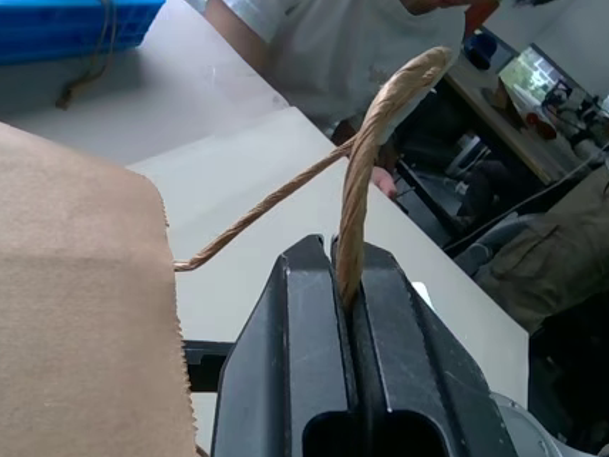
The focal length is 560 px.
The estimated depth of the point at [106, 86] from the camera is 44.6 centimetres.
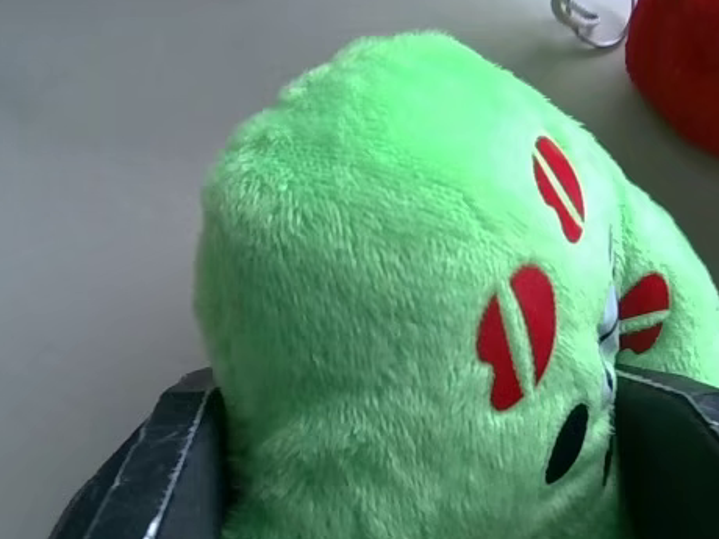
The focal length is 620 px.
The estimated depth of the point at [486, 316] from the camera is 7.0 centimetres.
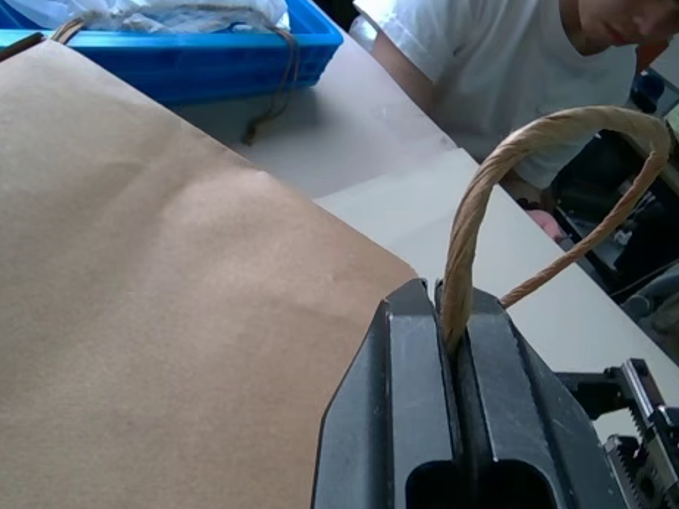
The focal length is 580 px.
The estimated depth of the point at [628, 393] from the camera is 21.6 centimetres.
